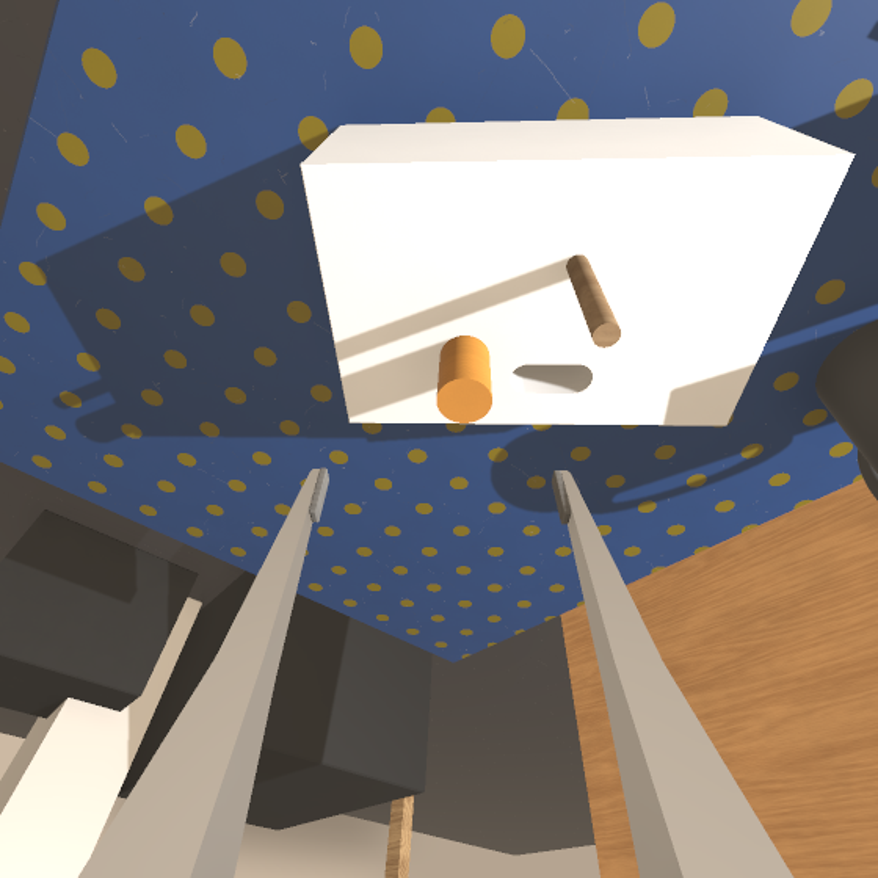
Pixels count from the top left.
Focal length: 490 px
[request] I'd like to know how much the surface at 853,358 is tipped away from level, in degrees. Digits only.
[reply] 87
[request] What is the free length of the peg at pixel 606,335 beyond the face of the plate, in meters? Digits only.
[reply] 0.057
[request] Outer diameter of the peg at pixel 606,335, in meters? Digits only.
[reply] 0.009
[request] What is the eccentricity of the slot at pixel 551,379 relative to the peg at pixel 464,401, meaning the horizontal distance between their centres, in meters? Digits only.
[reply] 0.044
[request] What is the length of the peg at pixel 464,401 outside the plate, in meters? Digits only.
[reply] 0.035
